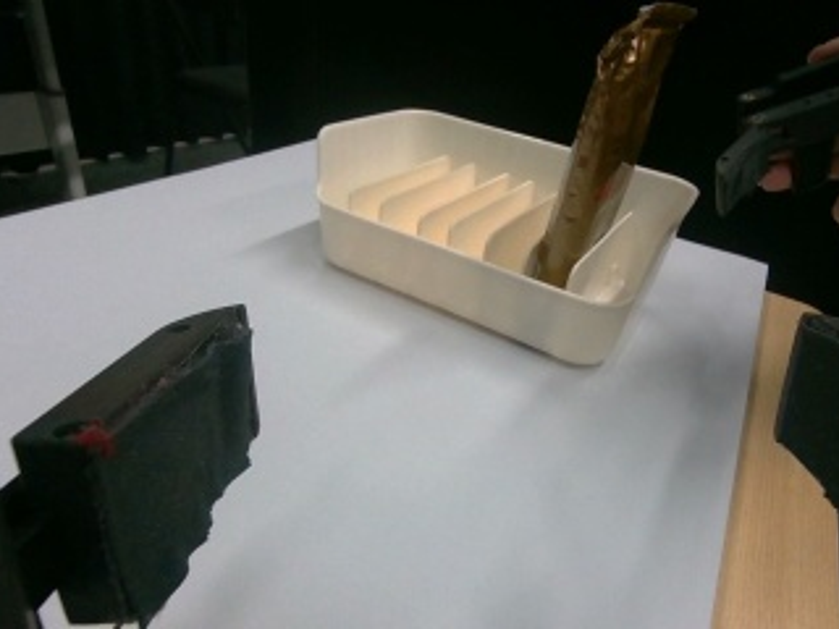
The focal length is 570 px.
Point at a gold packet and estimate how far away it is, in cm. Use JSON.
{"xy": [633, 61], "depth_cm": 27.2}
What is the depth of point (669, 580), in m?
0.22
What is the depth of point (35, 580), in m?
0.06
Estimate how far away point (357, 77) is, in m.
1.24
